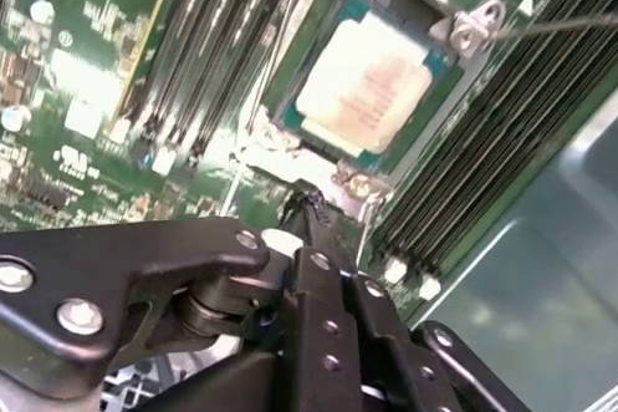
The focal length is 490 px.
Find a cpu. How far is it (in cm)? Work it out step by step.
Pixel: (363, 91)
Opposite edges: (317, 58), (409, 115)
Size in the image = √((409 − 317)² + (115 − 58)²) = 108 px
Physical size ≈ 4.4 cm
Distance = focal length × physical size / size in the image = 490 × 4.4 / 108 = 20.0 cm
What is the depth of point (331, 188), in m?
0.218
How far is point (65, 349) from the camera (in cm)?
6.6
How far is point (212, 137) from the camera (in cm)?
21.1
